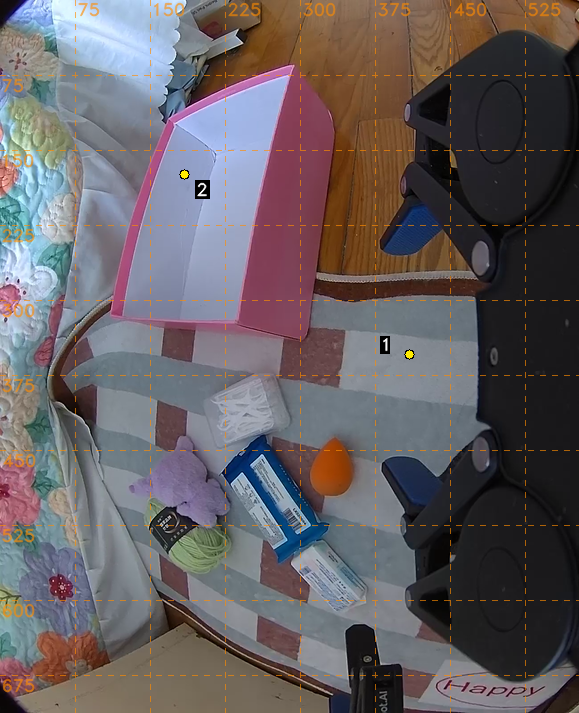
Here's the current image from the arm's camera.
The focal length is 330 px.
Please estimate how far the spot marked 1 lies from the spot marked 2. Roughly 37.5 cm.
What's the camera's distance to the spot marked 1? Roughly 28.7 cm.
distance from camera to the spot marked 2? Roughly 38.3 cm.
